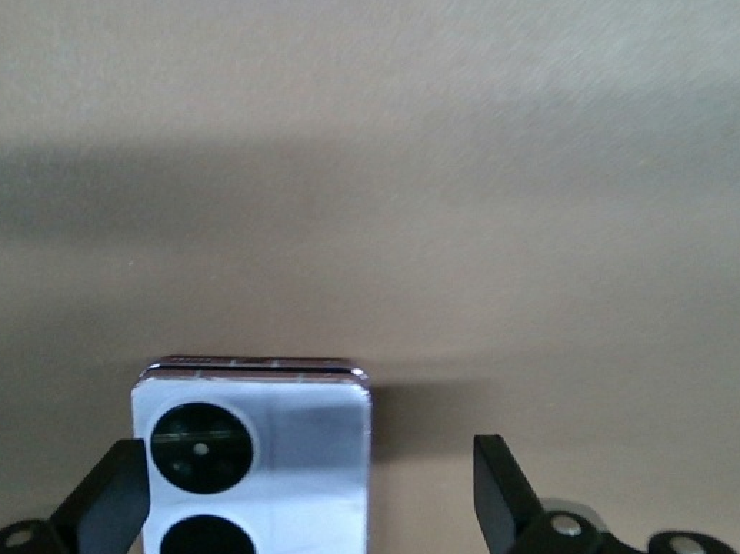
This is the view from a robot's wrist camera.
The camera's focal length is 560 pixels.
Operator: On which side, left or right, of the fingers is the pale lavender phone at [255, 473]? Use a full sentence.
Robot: The pale lavender phone at [255, 473] lies to the gripper's left.
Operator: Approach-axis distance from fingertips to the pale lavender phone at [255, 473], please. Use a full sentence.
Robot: The along-axis distance from the fingertips to the pale lavender phone at [255, 473] works out to 9 mm.
